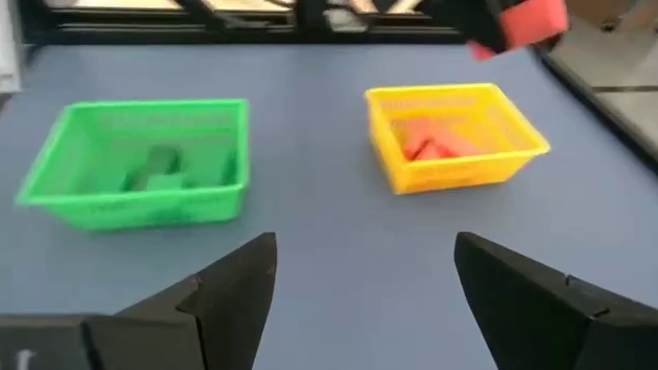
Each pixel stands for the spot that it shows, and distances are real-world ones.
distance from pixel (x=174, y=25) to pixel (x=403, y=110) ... 354 mm.
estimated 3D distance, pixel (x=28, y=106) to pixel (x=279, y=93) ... 275 mm.
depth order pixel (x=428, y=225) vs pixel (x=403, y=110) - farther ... Pixel (x=403, y=110).
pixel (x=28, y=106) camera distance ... 376 mm.
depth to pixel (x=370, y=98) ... 341 mm.
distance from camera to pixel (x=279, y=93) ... 423 mm.
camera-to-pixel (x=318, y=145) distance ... 368 mm.
